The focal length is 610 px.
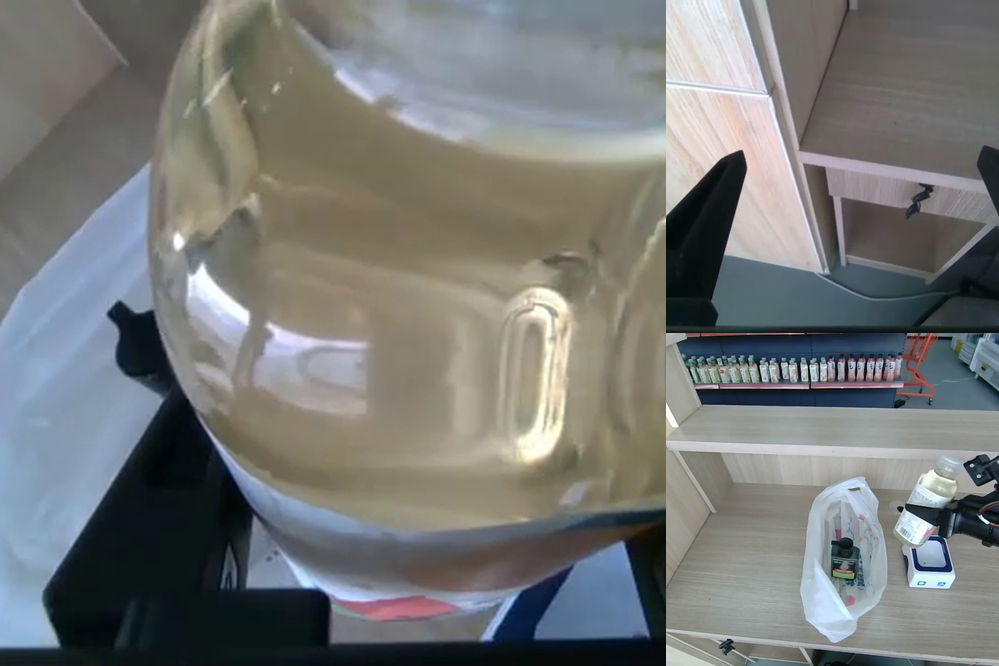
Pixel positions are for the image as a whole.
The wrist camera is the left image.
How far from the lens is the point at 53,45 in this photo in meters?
0.569

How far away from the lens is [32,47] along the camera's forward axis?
0.560 meters

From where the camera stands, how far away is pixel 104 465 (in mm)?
351

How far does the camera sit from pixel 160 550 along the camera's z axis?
72mm

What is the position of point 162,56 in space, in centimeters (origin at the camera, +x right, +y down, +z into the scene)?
(-17.3, -28.2, 61.7)

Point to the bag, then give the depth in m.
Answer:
[34,426], 0.293 m

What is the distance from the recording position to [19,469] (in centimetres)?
28.4

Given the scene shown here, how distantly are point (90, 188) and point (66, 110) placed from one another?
115 millimetres

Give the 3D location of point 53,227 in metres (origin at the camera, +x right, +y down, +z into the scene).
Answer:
(-0.248, -0.095, 0.545)

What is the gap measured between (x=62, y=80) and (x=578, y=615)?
621 millimetres

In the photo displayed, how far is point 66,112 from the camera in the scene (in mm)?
610

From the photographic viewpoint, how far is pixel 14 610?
0.864 feet

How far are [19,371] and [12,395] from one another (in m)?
0.011

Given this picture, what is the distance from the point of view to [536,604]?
0.743ft
